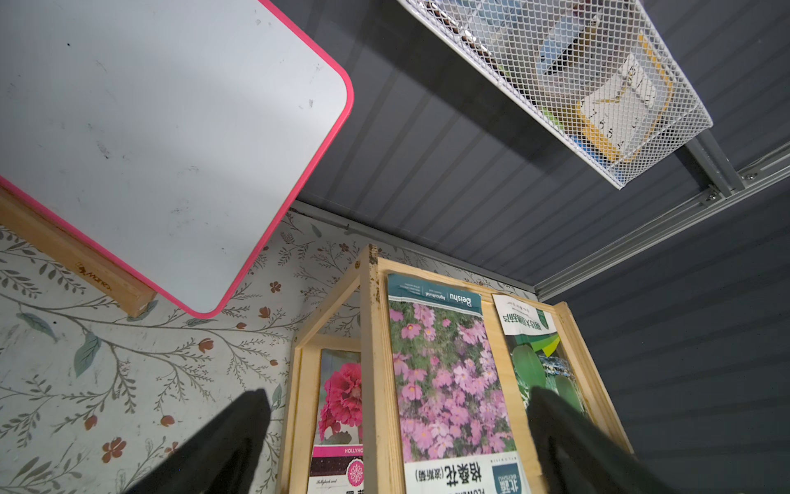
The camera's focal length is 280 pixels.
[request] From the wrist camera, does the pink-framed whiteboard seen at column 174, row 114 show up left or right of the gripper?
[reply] left
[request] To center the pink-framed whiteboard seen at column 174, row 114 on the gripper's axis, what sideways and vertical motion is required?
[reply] left by 0.196 m and up by 0.075 m
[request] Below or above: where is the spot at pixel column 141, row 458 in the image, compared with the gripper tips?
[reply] below
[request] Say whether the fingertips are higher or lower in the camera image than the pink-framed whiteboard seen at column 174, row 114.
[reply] lower
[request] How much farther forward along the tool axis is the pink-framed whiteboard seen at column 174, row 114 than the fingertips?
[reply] about 0.208 m
